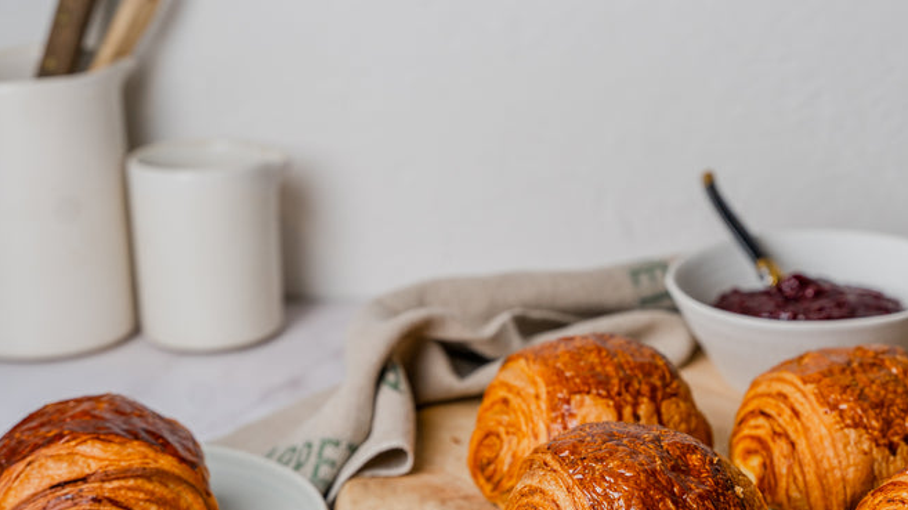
The depth at the beige kitchen towel at (449, 360) is 94.1 centimetres.
The 3D distance between the white ceramic bowl at (813, 260) and the point at (431, 181) comes to 21.3 centimetres.
The Euclidean distance from the spoon in bowl at (742, 235) to the beige kitchen towel at (449, 360) measures 15.5 centimetres.
Along the optical axis, the spoon in bowl at (742, 235) is offset behind the point at (816, 427) by 17.6 centimetres.
Seen from the camera, the white ceramic bowl at (813, 260) lies at a depth of 97.7 centimetres.
